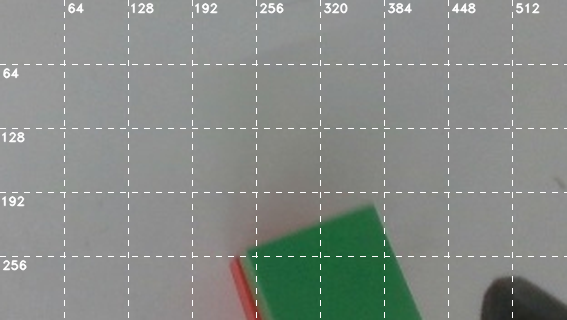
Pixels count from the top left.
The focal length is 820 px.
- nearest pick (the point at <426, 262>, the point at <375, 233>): The point at <375, 233>.
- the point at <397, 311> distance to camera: 27.8 centimetres.
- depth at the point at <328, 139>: 40.8 centimetres.
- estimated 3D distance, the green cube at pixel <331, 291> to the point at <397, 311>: 2.2 centimetres.
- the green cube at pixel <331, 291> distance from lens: 27.7 centimetres.
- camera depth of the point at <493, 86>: 42.3 centimetres.
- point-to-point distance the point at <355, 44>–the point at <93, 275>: 17.4 centimetres.
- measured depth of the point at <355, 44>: 42.3 centimetres.
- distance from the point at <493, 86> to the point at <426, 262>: 9.7 centimetres.
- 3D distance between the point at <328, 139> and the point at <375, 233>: 13.2 centimetres.
